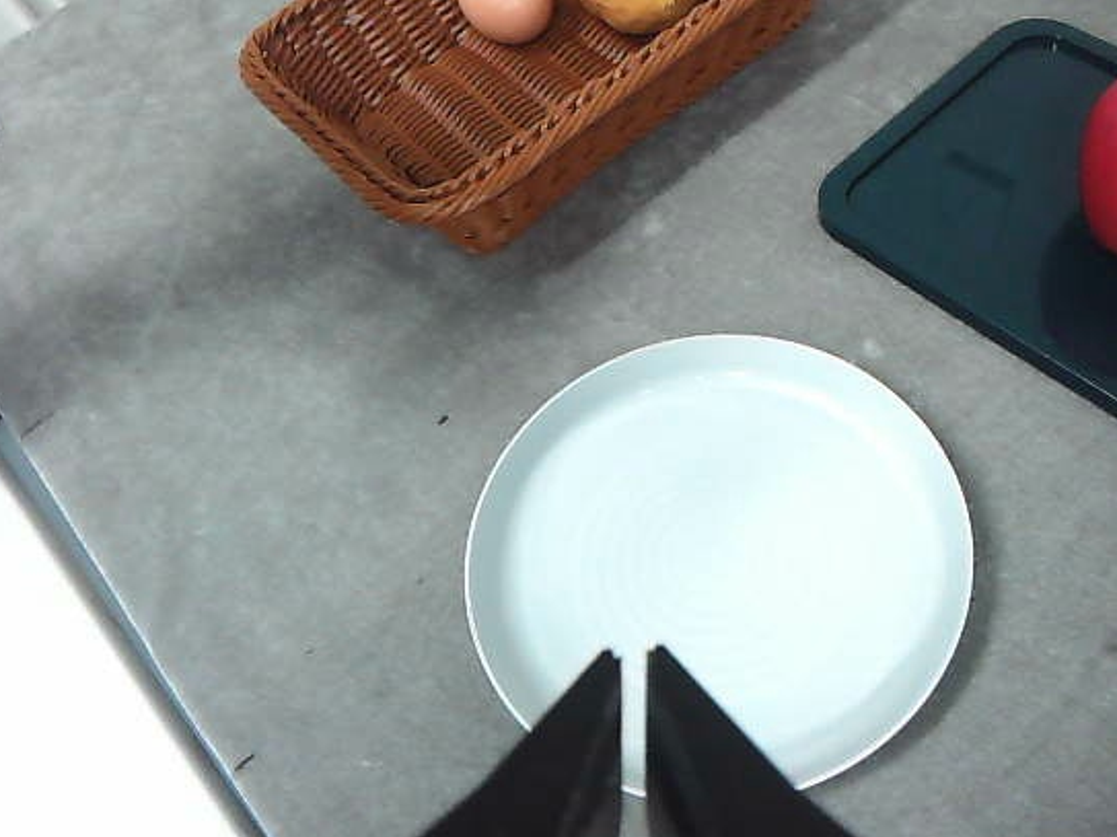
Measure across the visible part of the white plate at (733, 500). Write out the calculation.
Actual span: about 18.5 cm
Edge pixels: (467, 568), (971, 556)
Span in pixels = sqrt((971 - 467)^2 + (568 - 556)^2) = 504 px
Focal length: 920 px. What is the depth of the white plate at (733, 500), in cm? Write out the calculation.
Distance = focal length * actual span / span in pixels = 920 * 18.5 / 504 = 33.8 cm
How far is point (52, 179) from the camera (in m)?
0.55
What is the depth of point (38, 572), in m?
0.41
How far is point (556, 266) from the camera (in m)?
0.45
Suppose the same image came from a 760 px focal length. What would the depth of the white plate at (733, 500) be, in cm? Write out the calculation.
Distance = focal length * actual span / span in pixels = 760 * 18.5 / 504 = 27.9 cm
